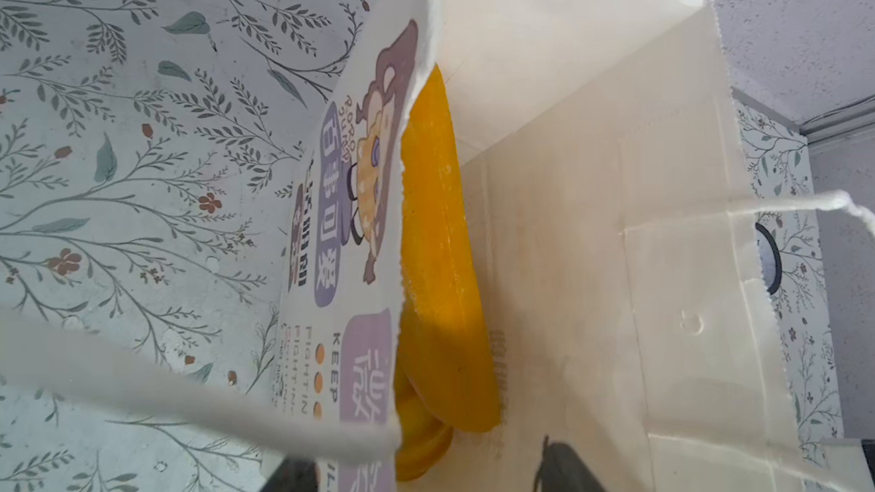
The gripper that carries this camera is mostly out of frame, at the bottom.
Operator: What is the projected distance from the fingertips to the paper bag at (629, 312) along the approach direction? Use inches. Just the number.
Robot: 3.4
Operator: Does the paper bag at (629, 312) lie on the left-hand or right-hand side of the gripper?
Robot: right
